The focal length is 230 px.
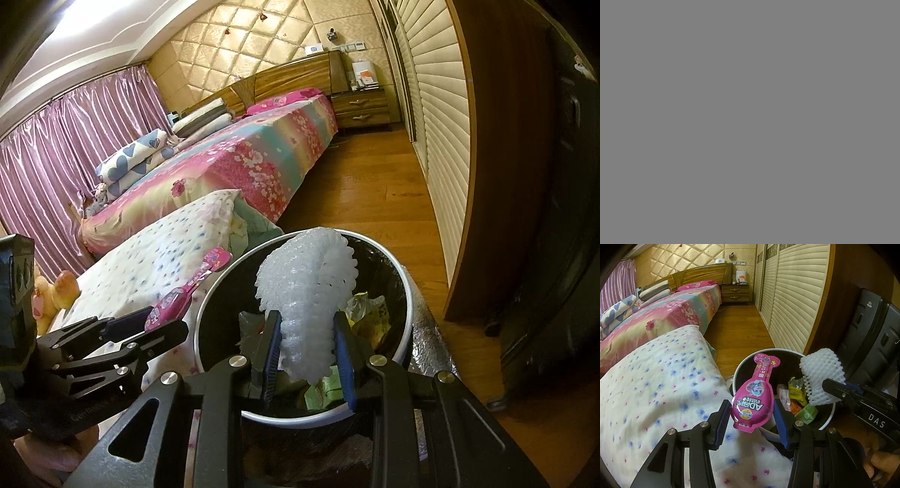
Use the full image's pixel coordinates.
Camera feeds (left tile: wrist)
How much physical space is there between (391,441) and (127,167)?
204.8 centimetres

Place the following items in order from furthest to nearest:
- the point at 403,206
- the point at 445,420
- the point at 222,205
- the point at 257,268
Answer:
the point at 403,206
the point at 222,205
the point at 257,268
the point at 445,420

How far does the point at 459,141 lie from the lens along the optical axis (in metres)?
0.428

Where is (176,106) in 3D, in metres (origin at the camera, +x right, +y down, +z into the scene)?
(-1.938, -2.289, 2.542)

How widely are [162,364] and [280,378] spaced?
0.421ft

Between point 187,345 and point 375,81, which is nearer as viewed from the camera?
point 187,345

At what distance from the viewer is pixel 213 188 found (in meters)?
0.675

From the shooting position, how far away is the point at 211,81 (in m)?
2.253

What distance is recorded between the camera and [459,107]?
14.25 inches

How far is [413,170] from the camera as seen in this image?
1.278 meters

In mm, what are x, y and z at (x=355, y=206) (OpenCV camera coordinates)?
(257, -266, 1143)

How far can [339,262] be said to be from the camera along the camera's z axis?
14.1cm

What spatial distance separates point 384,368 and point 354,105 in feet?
8.279

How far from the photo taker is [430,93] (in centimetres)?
60.6

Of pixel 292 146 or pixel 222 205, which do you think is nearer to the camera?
pixel 222 205

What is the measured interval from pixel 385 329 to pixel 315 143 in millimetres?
1448

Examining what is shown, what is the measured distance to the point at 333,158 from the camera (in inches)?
67.30
